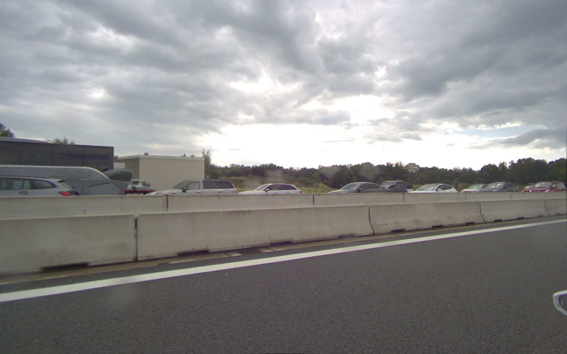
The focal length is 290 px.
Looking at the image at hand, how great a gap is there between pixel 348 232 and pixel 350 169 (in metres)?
64.3

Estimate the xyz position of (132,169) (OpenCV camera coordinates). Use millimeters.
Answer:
(-9362, -582, 17788)

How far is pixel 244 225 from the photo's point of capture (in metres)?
6.48

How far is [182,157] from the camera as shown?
23.2 m

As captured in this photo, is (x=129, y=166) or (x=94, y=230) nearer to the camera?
(x=94, y=230)

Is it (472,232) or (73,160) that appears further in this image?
(73,160)

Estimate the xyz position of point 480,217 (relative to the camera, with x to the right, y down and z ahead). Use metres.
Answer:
(7.55, 1.44, 11.28)

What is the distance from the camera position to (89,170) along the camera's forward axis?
1658 cm

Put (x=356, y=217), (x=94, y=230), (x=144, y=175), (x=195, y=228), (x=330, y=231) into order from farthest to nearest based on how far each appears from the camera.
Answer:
(x=144, y=175) → (x=356, y=217) → (x=330, y=231) → (x=195, y=228) → (x=94, y=230)

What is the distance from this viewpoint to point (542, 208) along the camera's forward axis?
46.9 ft

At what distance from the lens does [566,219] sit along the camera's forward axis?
1178 cm

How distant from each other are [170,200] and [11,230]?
212 inches

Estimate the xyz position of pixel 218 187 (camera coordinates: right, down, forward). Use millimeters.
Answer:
(-2996, 369, 13040)

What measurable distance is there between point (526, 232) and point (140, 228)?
33.5ft

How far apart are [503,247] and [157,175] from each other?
70.8 feet

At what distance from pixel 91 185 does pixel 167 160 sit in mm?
6552

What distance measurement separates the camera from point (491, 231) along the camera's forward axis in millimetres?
8743

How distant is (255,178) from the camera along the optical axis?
206ft

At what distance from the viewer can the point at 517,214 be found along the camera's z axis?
13.1m

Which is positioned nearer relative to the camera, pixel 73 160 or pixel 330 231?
pixel 330 231

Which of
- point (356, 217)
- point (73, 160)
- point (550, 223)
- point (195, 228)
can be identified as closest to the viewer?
point (195, 228)

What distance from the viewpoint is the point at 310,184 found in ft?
224

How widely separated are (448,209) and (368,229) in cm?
420
